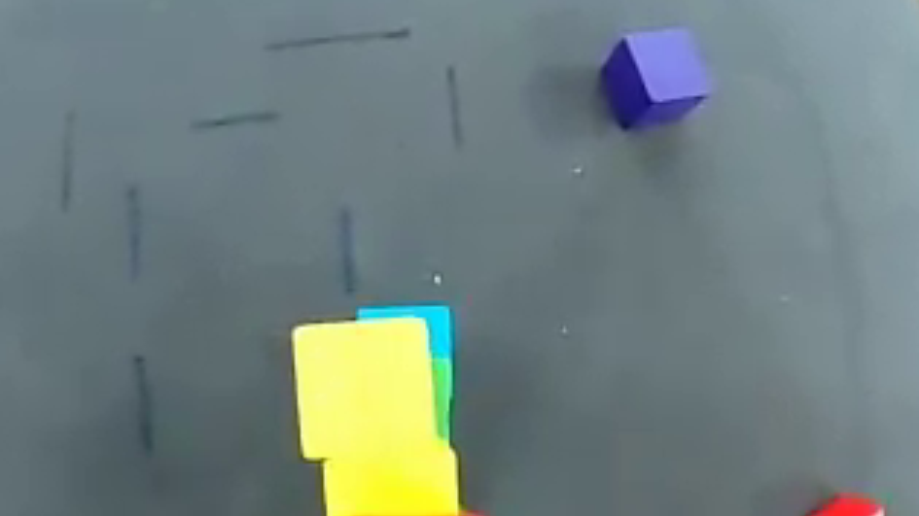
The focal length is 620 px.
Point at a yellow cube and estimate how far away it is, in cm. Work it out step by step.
Pixel: (363, 374)
Edges: (299, 393), (433, 382)
Size in pixels = √((433 - 299)² + (393 - 382)²) = 134 px
Physical size ≈ 3.0 cm
Distance from the camera = focal length · physical size / size in pixels = 620 · 3.0 / 134 = 13.9 cm
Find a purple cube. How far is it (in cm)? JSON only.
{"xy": [654, 77], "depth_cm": 20.7}
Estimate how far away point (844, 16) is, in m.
0.252
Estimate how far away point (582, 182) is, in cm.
23.4
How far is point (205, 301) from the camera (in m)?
0.224
